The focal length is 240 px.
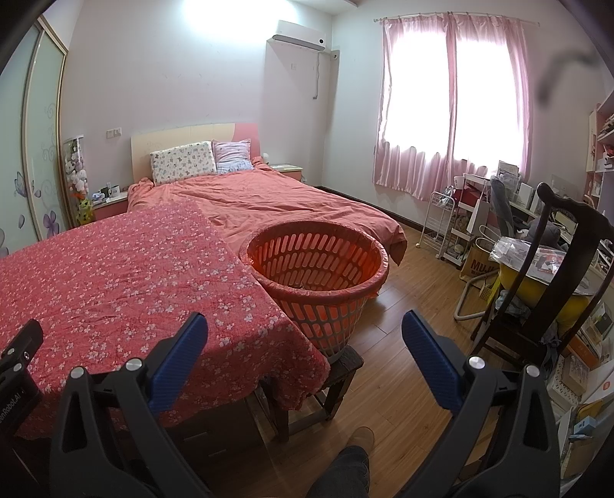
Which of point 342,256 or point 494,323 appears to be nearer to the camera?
point 342,256

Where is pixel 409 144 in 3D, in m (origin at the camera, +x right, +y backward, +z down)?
(1.120, -2.198, -1.147)

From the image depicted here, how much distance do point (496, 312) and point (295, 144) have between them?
2.98 m

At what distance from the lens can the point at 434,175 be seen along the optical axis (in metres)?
2.03

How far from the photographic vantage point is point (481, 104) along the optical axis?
1.39 m

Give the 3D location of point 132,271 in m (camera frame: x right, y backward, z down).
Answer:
(-0.286, -0.313, 0.034)

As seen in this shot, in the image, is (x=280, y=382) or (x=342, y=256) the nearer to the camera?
(x=280, y=382)

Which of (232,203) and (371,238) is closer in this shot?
(371,238)

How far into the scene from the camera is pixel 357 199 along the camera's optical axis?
303.6cm

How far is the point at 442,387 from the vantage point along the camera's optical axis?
66 mm

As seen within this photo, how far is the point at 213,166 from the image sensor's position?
2175 millimetres

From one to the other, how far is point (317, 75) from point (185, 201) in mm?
3100

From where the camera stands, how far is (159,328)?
22.4 cm

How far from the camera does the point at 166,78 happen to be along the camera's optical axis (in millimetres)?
1651

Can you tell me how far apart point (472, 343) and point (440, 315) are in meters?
0.29

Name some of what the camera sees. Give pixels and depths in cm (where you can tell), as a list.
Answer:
- dark wooden chair (545, 268)
- pink duvet (276, 199): 153.8 cm
- small dark stool (338, 368): 49.9 cm
- red floral cloth (115, 268): 31.1 cm
- orange slatted basket (319, 268): 59.5 cm

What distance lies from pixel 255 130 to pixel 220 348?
2.80 meters

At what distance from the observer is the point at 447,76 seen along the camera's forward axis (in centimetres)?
152.3
